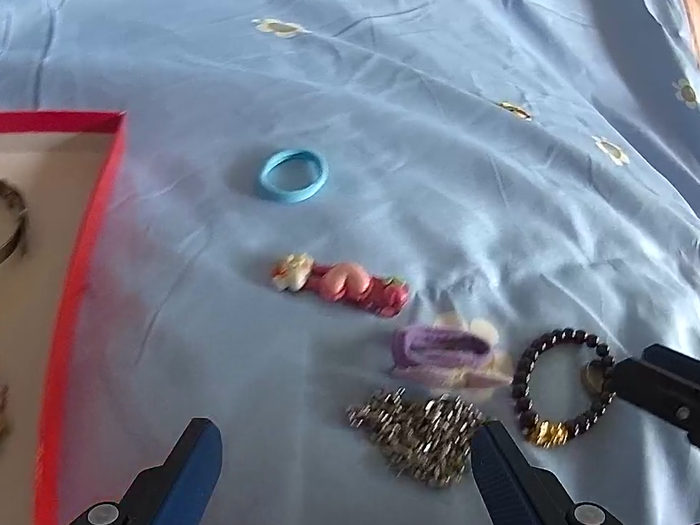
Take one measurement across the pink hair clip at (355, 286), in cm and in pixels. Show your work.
Real size: about 6.0 cm
Edge pixels: (275, 265), (408, 300)
Size in pixels = sqrt((408 - 275)^2 + (300 - 265)^2) = 138 px
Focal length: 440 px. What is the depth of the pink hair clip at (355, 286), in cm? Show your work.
Distance = focal length * real size / size in pixels = 440 * 6.0 / 138 = 19.1 cm
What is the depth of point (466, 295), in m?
0.215
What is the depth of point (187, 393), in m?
0.153
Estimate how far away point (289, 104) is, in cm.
24.5
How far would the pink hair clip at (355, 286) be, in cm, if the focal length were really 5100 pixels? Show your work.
Distance = focal length * real size / size in pixels = 5100 * 6.0 / 138 = 221.7 cm
